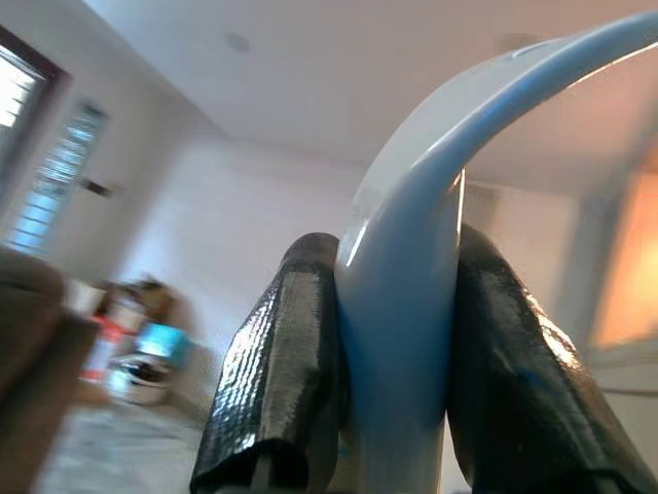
[INFO] distance the surface at column 379, row 208 to the surface at column 4, row 347: 96.7 centimeters
[INFO] depth reading for the surface at column 4, row 347: 77.8 centimeters
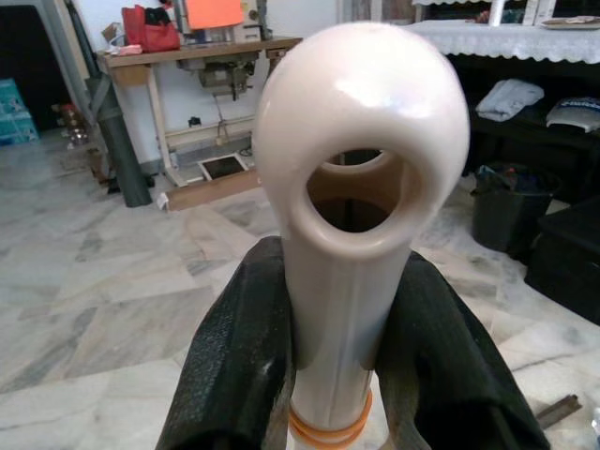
[INFO] distance the surface at column 61, row 419 to the surface at column 98, row 345: 22.0 centimeters
[INFO] depth reading for the surface at column 395, row 309: 7.3 centimeters
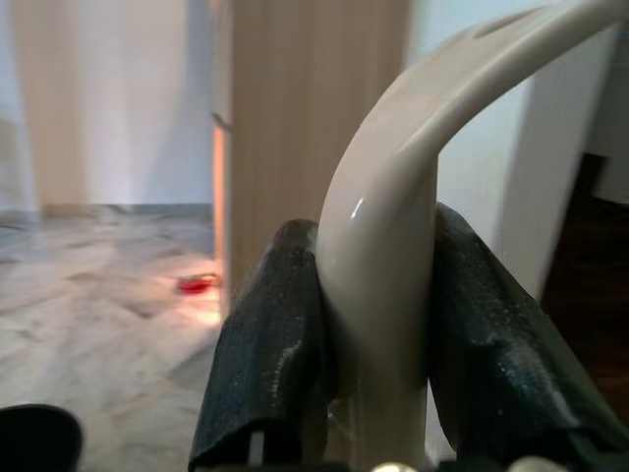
[INFO] distance the surface at column 384, row 193 to the surface at column 238, row 212: 95.1 centimeters
[INFO] depth reading for the surface at column 371, row 273: 6.2 centimeters
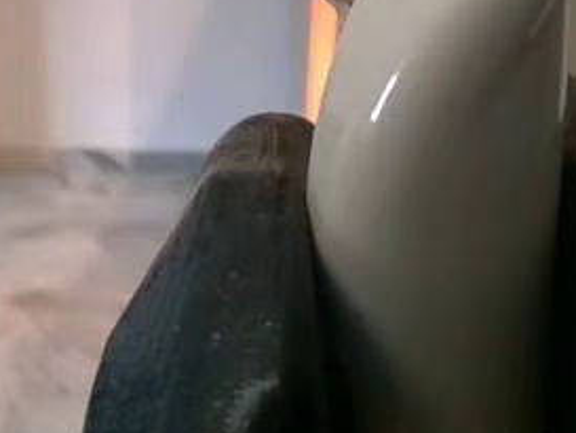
[INFO] distance the surface at column 372, row 281 to the surface at column 408, row 423: 1.3 centimeters
[INFO] depth reading for the surface at column 431, row 138: 6.1 centimeters
